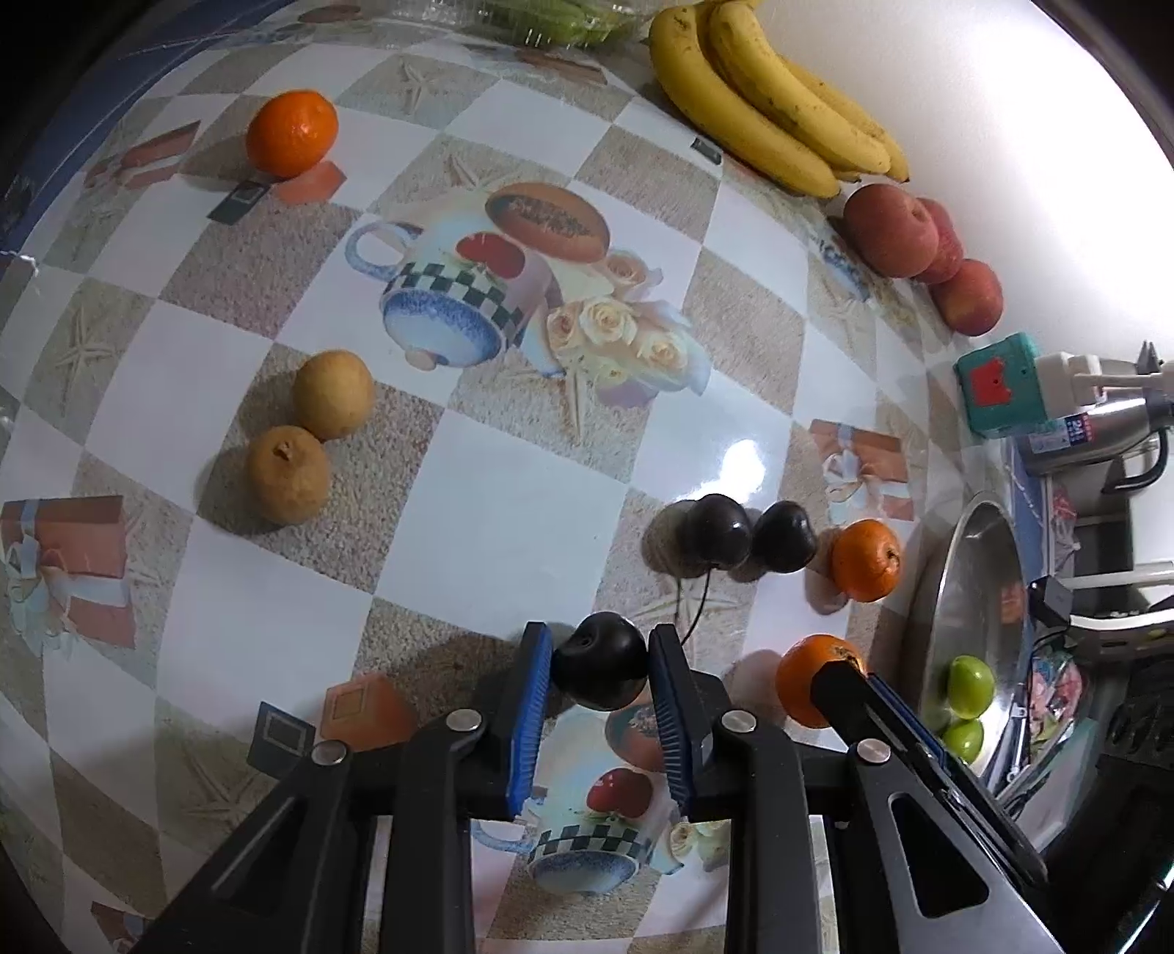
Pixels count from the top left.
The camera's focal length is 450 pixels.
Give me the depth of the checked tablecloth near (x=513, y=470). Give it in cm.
The depth of the checked tablecloth near (x=513, y=470) is 14.0 cm.
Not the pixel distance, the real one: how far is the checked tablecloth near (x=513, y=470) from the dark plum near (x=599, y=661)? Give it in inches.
The vector from the checked tablecloth near (x=513, y=470) to the dark plum near (x=599, y=661) has a length of 2.5 in.
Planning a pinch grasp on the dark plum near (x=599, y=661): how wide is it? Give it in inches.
The real width of the dark plum near (x=599, y=661) is roughly 1.1 in.
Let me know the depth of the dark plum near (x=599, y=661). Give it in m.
The depth of the dark plum near (x=599, y=661) is 0.118 m.
